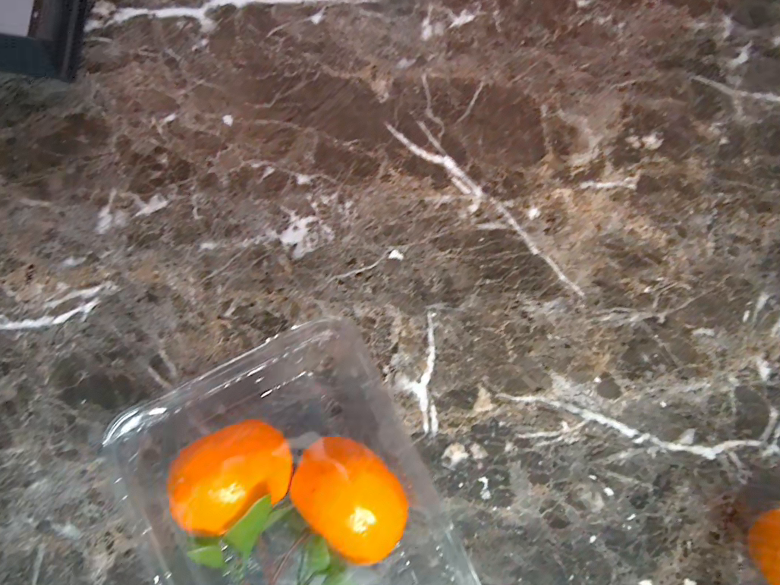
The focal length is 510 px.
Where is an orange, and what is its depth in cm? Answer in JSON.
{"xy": [347, 495], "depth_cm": 24.0}
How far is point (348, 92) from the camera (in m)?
0.346
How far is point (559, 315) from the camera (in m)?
0.335
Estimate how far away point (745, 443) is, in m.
0.334
